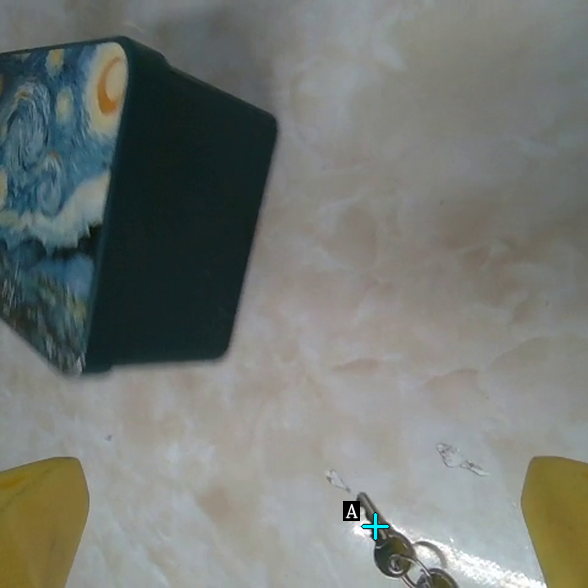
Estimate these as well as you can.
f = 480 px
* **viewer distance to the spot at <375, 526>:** 0.180 m.
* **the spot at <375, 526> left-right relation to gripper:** Right.
